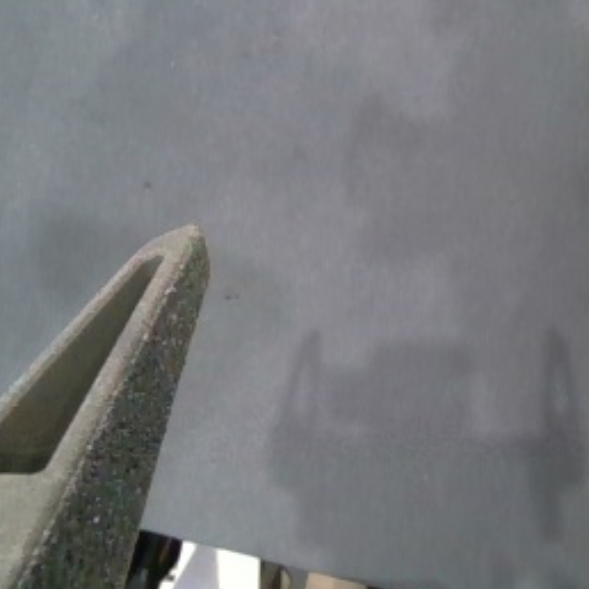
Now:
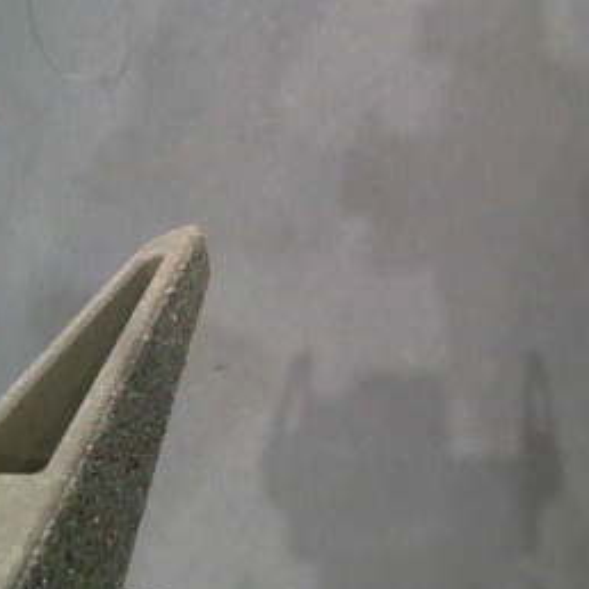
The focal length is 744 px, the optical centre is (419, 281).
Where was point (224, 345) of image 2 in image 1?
[234, 274]
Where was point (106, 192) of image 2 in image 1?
[107, 115]
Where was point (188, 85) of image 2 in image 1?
[190, 1]
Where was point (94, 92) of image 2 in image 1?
[92, 10]
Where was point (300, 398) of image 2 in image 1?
[313, 328]
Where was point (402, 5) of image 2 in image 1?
out of view
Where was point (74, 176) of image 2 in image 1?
[73, 99]
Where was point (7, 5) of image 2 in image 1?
out of view
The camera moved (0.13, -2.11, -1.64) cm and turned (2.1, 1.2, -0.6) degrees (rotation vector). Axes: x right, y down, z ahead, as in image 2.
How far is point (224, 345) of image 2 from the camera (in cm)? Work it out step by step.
Match in image 1: (234, 274)
Lens distortion: small
Corrected for the turn = (234, 274) rotated by (-2.1, -1.2, 0.6) degrees = (217, 299)
Shift in y = 299 - 345 = -46 px
Pixels from centre = 299 - 281 = 18 px
Depth = (focal length * move down - pixels from centre * move ahead) / shift = (744 * (-2.11) - 18 * (-1.64)) / (-46) = (-1569.84 - (-29.52)) / (-46) = -1540.32 / (-46) = 33.5 cm
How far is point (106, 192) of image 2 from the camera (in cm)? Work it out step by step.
Match in image 1: (107, 115)
Lens distortion: small
Corrected for the turn = (107, 115) rotated by (-2.1, -1.2, 0.6) degrees = (93, 139)
Shift in y = 139 - 192 = -53 px
Pixels from centre = 139 - 281 = -142 px
Depth = (focal length * move down - pixels from centre * move ahead) / shift = (744 * (-2.11) - (-142) * (-1.64)) / (-53) = (-1569.84 - 232.88) / (-53) = -1802.72 / (-53) = 34.0 cm
